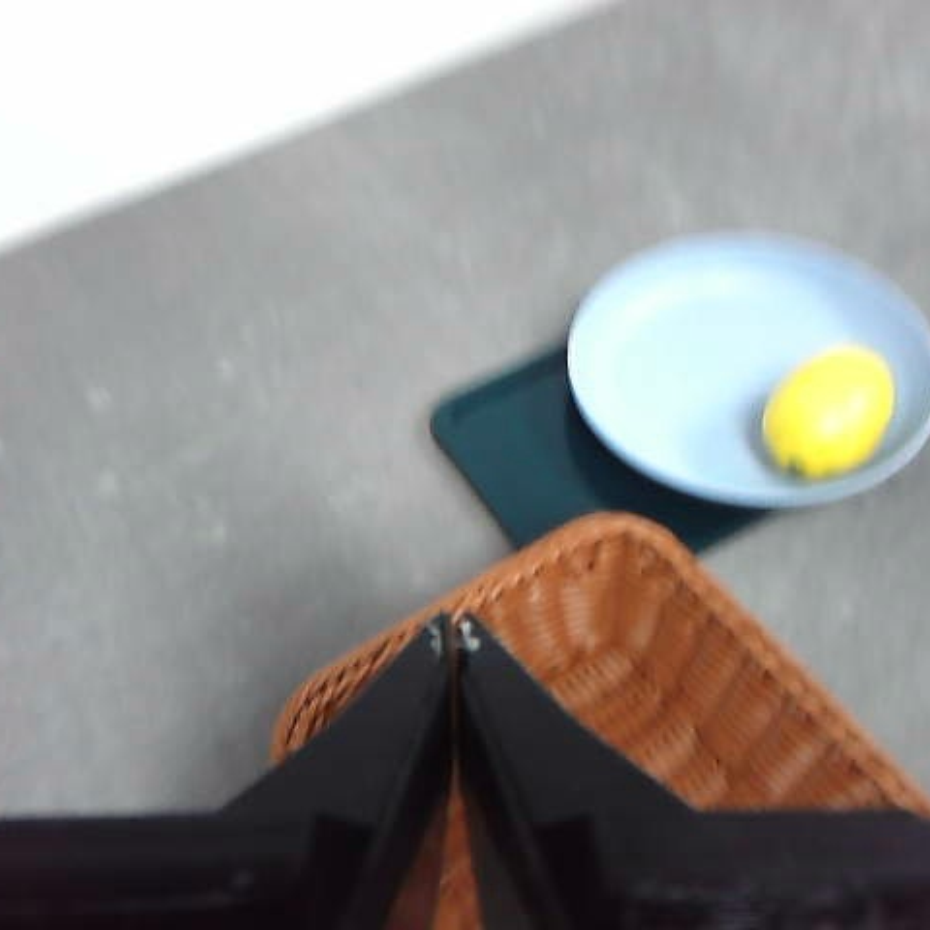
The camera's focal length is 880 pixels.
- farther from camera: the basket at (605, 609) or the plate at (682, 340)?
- the plate
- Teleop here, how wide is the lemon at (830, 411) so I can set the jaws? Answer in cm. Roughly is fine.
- about 7 centimetres
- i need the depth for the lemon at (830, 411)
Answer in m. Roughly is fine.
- about 0.45 metres
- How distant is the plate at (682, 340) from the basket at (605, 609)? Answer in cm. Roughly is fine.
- about 21 centimetres
